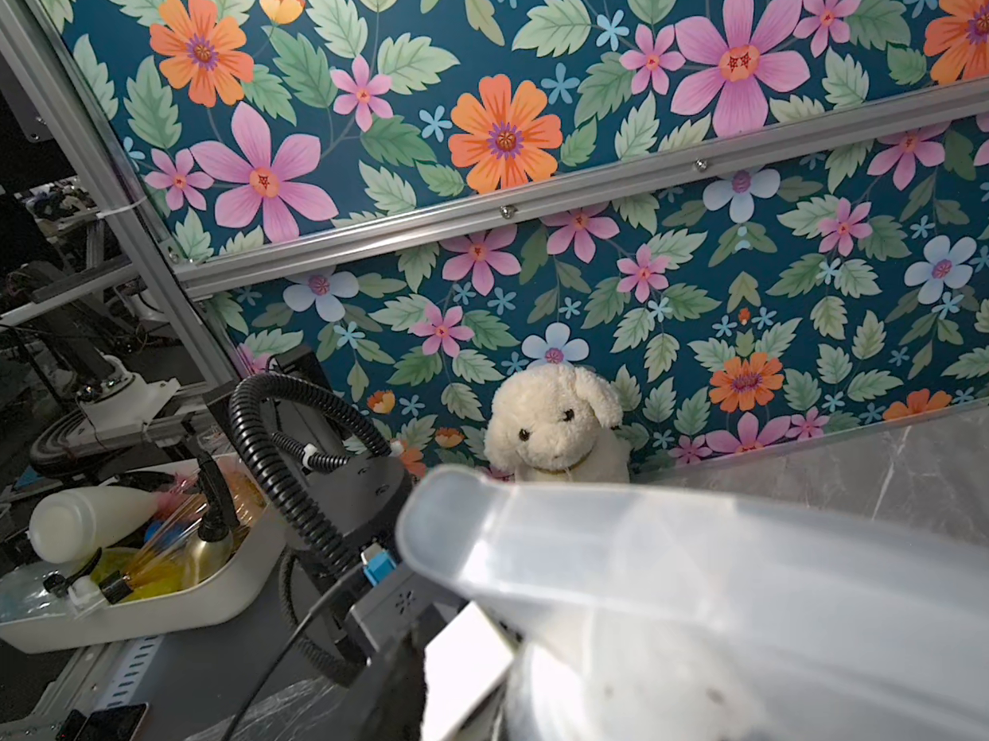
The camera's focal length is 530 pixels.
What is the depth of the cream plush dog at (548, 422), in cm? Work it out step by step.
Physical span ~ 14.5 cm
Opposite edges: (490, 421), (619, 424)
Span in pixels = sqrt((619 - 490)**2 + (424 - 421)**2) = 129 px
Depth = focal length * physical span / span in pixels = 530 * 14.5 / 129 = 59.6 cm
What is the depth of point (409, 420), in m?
0.722
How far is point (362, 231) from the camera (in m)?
0.557
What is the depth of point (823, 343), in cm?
70.7
